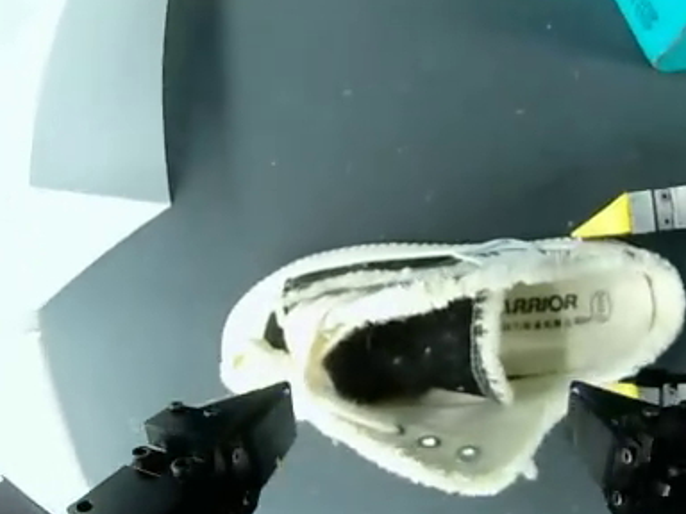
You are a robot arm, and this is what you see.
> For my depth test, please say which of the spot at <202, 334> and the spot at <619, 468> is the farther object.
spot at <202, 334>
> For the spot at <401, 384> and the spot at <292, 202>, whose distance to the camera is larger?
spot at <292, 202>
> How far are the spot at <401, 384> and the spot at <147, 127> from each other (centimetres)? A rough figure will do. Leave out the unit.
29
> How far does the spot at <147, 127> lie from the point of view of this shot (centimetres)? A rough figure will do. Leave out the unit.
29
> Give me the depth of the spot at <642, 175>. Report lengths in centimetres. A rough figure will do. Leave out the unit.
17
> how far away is the spot at <642, 175> from the spot at <202, 334>
Report lengths in centimetres. A rough figure will do. Leave out the unit.
34
> The spot at <622, 347> — depth (centimetres)? A rough figure will do. Leave out the unit.
15
